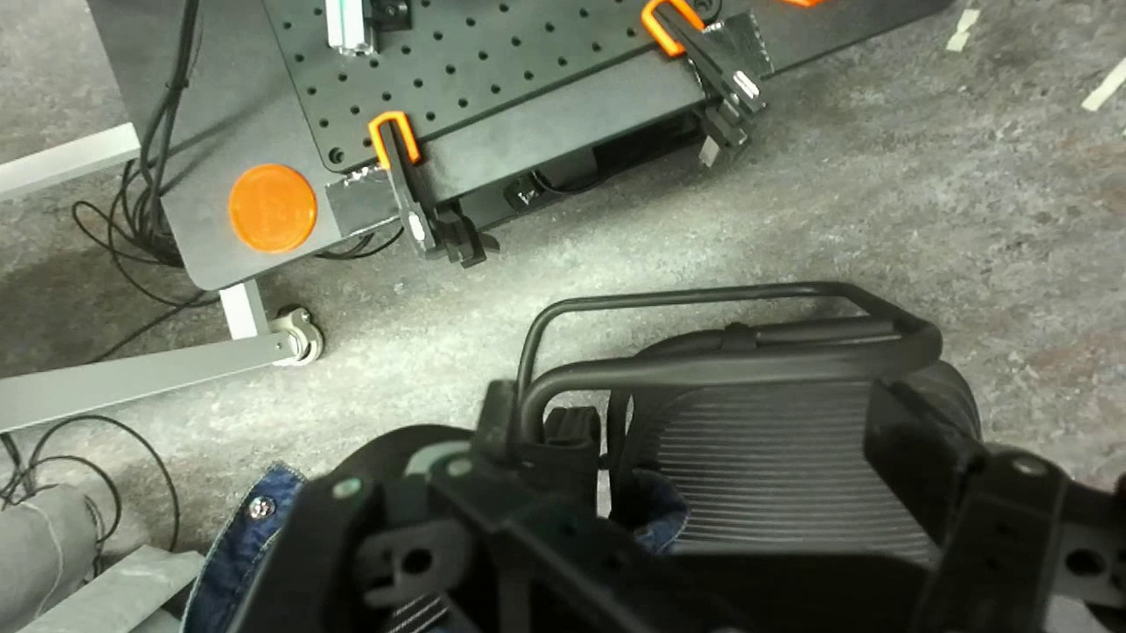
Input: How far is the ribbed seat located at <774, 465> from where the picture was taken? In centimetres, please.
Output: Roughly 80 centimetres.
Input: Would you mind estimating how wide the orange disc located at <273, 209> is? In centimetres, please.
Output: Roughly 7 centimetres.
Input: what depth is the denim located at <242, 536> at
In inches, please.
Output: Roughly 20 inches.
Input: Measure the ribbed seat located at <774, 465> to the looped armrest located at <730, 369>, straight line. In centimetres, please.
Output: Roughly 32 centimetres.
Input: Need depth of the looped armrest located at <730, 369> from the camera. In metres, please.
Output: Roughly 0.54 metres.
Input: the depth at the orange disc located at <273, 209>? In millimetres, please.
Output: Roughly 496 millimetres.
